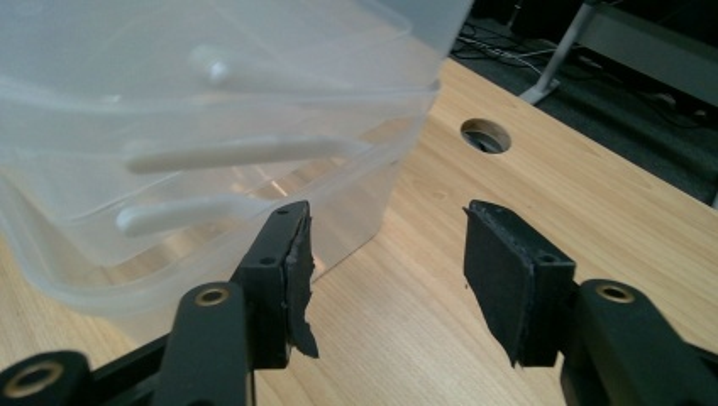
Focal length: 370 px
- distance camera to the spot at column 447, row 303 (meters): 0.239
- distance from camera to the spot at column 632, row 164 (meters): 0.350
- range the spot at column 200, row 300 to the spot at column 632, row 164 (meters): 0.411
